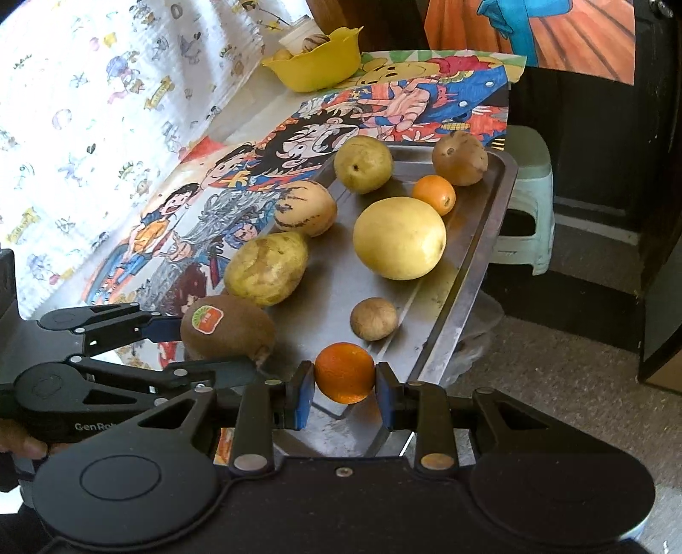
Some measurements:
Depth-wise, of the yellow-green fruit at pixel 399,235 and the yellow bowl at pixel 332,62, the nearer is the yellow-green fruit.
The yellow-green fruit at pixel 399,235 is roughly 6.1 centimetres across.
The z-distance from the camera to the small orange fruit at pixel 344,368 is 13.3 centimetres.
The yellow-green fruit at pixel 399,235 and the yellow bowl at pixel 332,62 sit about 48.9 centimetres from each other.
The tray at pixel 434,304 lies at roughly 20.0 centimetres from the camera.
